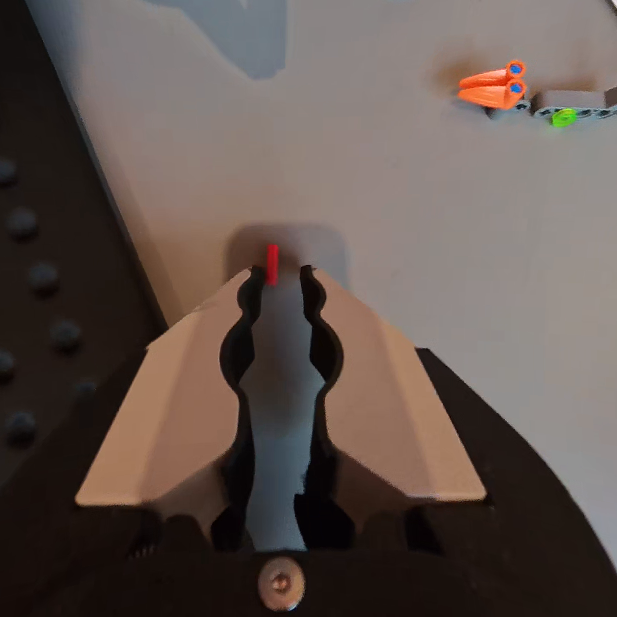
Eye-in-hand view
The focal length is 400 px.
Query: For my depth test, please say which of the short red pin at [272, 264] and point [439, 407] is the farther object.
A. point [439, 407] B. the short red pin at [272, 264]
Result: B
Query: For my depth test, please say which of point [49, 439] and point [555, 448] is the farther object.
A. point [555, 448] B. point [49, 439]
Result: A
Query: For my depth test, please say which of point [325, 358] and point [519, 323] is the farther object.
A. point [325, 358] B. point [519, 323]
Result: B
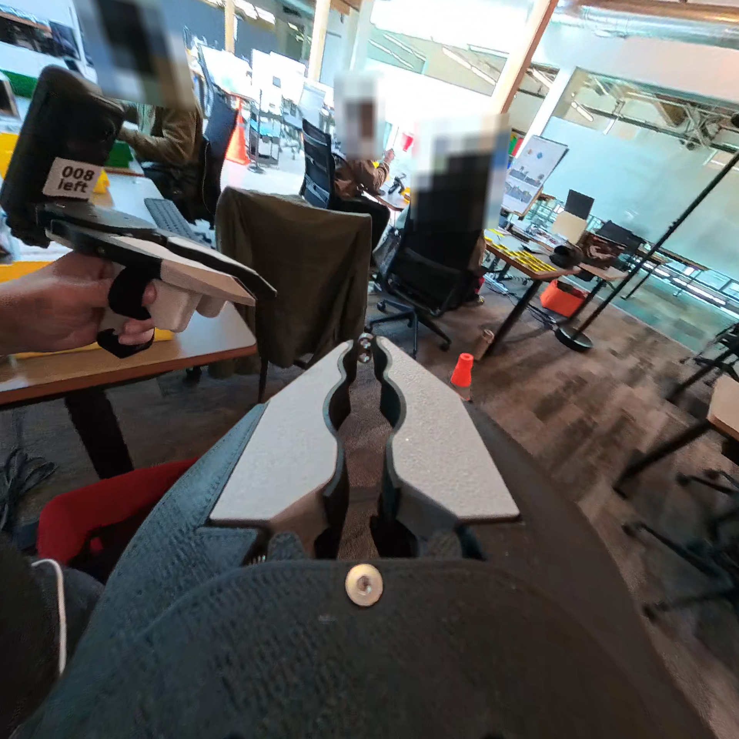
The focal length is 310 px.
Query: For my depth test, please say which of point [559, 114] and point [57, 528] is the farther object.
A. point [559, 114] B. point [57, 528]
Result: A
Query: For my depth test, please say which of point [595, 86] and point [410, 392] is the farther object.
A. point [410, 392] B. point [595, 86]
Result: B
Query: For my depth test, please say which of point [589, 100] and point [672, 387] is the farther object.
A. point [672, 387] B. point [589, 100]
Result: B
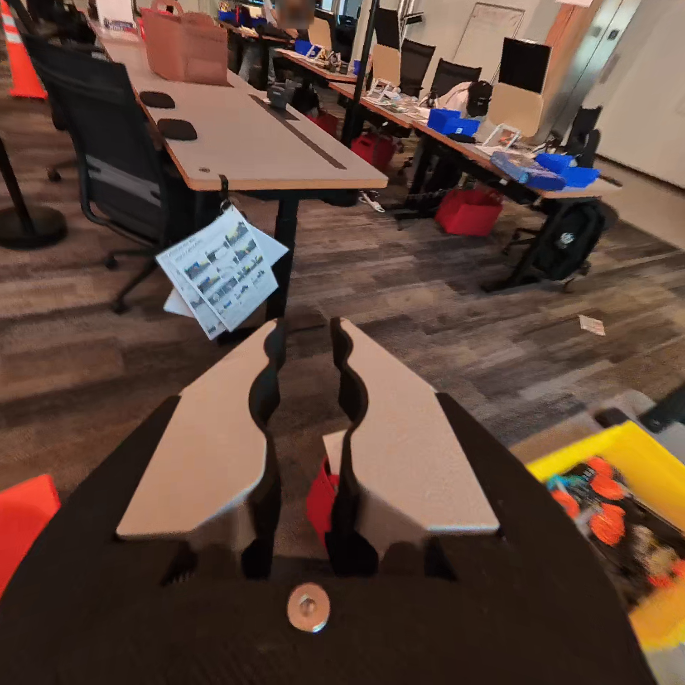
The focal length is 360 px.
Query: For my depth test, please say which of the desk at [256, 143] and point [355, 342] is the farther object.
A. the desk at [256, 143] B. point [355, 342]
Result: A
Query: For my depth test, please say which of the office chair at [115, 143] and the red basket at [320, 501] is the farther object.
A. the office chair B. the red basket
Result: A
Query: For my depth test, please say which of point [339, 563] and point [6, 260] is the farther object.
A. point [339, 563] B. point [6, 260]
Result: B
